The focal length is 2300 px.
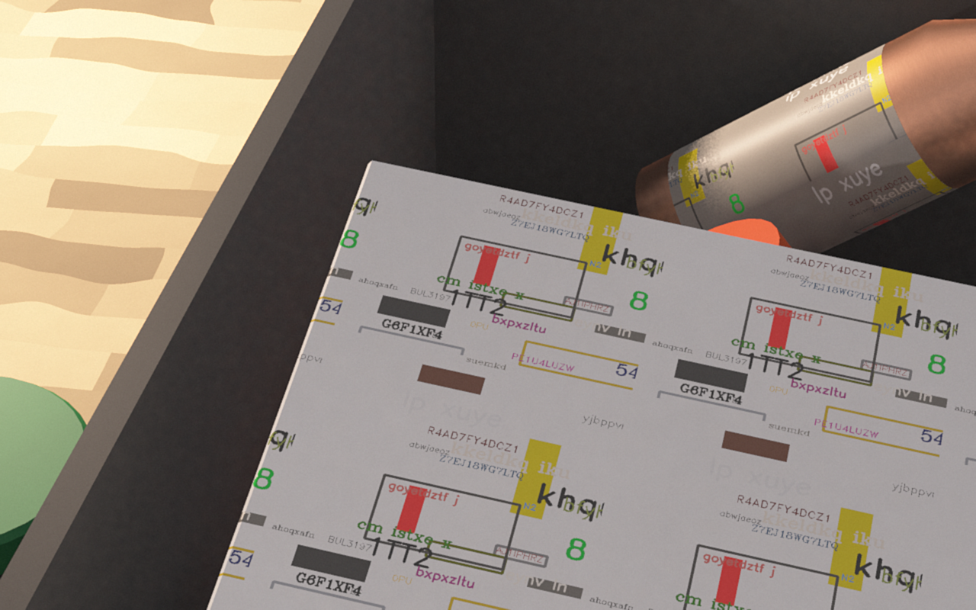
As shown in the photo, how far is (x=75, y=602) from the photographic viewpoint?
582mm

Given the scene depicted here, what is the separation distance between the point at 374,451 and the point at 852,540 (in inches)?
4.22

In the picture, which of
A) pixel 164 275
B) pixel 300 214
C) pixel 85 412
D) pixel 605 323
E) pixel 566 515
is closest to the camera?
pixel 566 515

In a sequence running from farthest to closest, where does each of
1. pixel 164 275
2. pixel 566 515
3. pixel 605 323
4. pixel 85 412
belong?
pixel 164 275 > pixel 85 412 > pixel 605 323 > pixel 566 515

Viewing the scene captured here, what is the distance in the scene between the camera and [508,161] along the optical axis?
949mm

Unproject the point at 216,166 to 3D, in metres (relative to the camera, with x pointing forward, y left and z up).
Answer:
(1.012, 0.119, 0.061)

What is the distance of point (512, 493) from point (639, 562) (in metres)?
0.032

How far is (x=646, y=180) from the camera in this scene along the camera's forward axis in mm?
874

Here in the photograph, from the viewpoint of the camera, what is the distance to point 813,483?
0.512m

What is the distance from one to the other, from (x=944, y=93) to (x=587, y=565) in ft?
1.194

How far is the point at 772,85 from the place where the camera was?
0.901 meters

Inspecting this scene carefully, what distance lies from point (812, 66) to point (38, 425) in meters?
0.356

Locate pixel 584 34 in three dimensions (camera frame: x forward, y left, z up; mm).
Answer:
(906, -38, 106)

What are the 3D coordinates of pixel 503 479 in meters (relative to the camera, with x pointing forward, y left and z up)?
(0.509, -0.003, -0.039)

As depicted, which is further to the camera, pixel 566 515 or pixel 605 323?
pixel 605 323

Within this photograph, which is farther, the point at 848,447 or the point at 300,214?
the point at 300,214

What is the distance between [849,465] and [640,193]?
36.6cm

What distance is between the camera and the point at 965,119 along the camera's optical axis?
0.808 metres

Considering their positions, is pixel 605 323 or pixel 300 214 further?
pixel 300 214

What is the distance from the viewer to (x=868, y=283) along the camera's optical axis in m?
0.548

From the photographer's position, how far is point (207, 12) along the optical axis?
1122 millimetres

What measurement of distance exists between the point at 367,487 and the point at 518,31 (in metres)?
0.433

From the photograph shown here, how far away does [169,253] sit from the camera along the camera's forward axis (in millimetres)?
958
